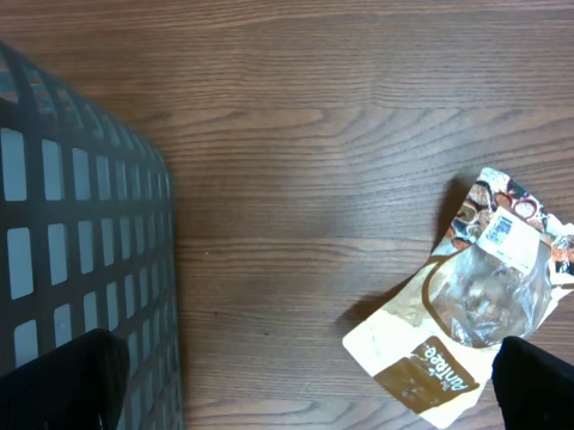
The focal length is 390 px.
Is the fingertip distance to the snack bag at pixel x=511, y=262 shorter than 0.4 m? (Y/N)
Y
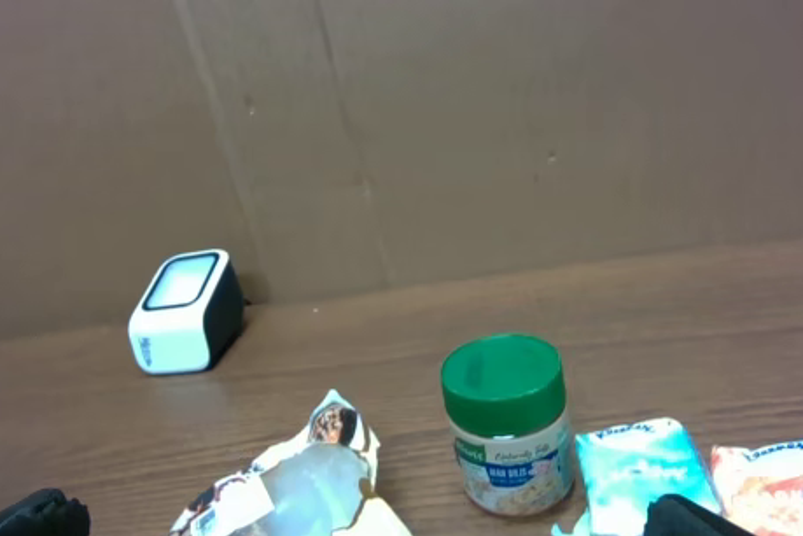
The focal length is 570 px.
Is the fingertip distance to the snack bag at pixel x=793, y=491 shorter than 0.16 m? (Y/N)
N
